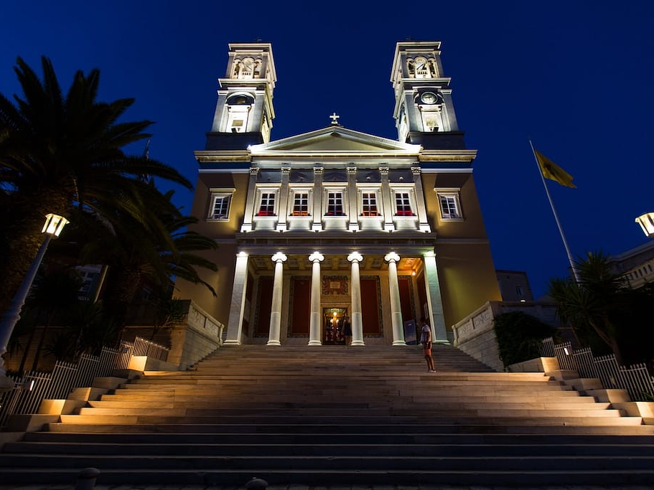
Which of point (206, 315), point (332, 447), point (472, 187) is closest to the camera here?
point (332, 447)

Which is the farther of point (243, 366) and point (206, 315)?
point (206, 315)

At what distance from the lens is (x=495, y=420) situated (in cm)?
684

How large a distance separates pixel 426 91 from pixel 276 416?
26.9m

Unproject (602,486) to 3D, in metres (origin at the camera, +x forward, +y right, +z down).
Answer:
(4.67, 3.59, 3.15)

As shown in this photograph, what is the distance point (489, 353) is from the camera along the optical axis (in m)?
13.0

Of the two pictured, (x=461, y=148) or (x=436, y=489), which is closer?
(x=436, y=489)

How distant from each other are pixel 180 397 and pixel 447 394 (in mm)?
6129

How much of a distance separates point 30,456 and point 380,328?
16.8 meters

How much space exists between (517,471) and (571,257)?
10.4 metres

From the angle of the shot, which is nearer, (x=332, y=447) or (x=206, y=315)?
(x=332, y=447)

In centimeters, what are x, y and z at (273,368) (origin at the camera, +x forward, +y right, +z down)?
(1123, -167, 389)

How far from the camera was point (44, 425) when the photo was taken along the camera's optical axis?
6569mm

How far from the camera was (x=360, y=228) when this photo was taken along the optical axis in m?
20.2

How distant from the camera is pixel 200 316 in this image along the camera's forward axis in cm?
1428

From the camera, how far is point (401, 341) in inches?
648

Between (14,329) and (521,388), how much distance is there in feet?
47.1

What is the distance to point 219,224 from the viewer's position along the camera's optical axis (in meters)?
20.7

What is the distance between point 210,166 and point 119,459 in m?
20.3

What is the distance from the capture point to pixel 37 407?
22.5 ft

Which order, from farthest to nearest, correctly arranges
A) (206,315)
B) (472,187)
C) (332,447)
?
(472,187) → (206,315) → (332,447)

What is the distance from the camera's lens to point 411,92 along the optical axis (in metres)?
27.3

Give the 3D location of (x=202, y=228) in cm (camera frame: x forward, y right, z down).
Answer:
(2051, -715, -95)
